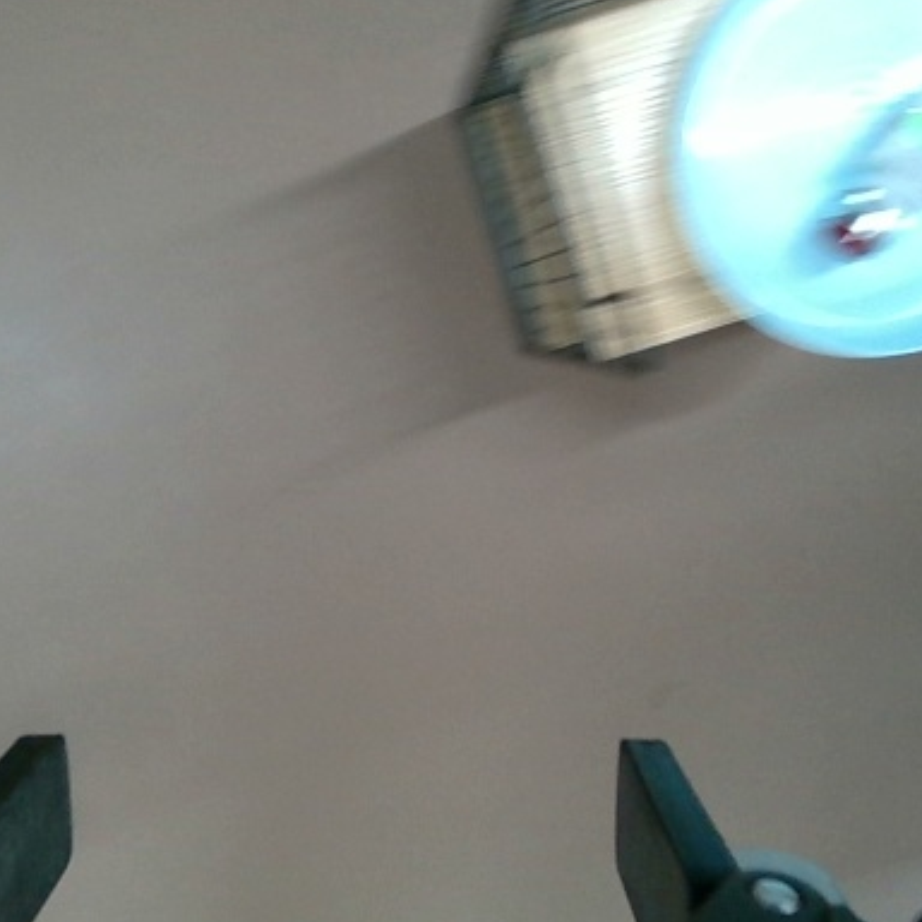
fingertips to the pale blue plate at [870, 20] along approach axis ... 265 millimeters.
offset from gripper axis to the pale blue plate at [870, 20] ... Right 217 millimeters, up 226 millimeters.
